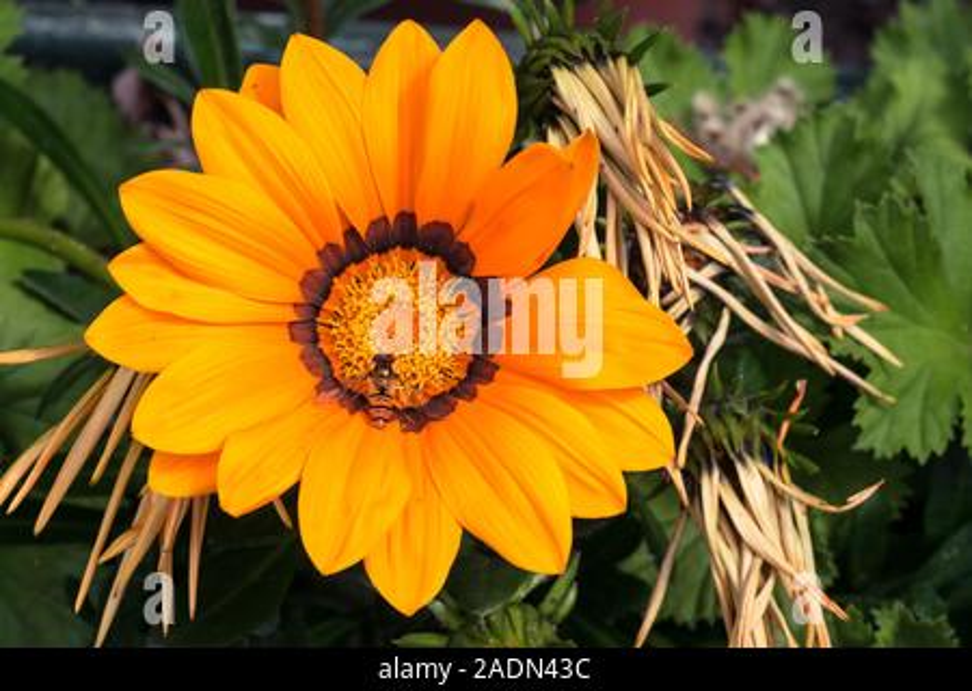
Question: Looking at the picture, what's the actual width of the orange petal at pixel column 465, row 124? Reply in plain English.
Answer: I'd say 1.2 centimeters.

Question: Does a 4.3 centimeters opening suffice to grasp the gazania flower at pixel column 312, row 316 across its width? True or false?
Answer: False.

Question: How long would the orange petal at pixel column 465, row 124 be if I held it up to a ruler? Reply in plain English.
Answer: My estimate is 2.6 centimeters.

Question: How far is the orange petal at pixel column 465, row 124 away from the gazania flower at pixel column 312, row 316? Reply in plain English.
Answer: 3.6 centimeters

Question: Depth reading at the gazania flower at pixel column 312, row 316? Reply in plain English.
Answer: The depth is 27.9 centimeters.

